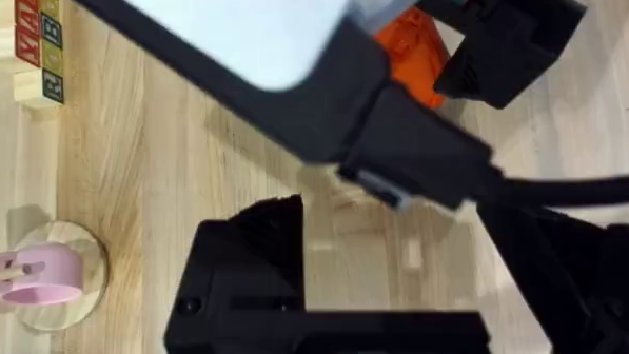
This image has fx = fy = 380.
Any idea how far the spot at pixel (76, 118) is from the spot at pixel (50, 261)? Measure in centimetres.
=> Straight line: 16.4 centimetres.
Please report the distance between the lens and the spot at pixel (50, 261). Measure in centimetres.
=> It's about 28.6 centimetres away.
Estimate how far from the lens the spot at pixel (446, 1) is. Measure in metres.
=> Depth: 0.168 metres.
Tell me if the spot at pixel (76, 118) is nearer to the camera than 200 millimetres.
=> no
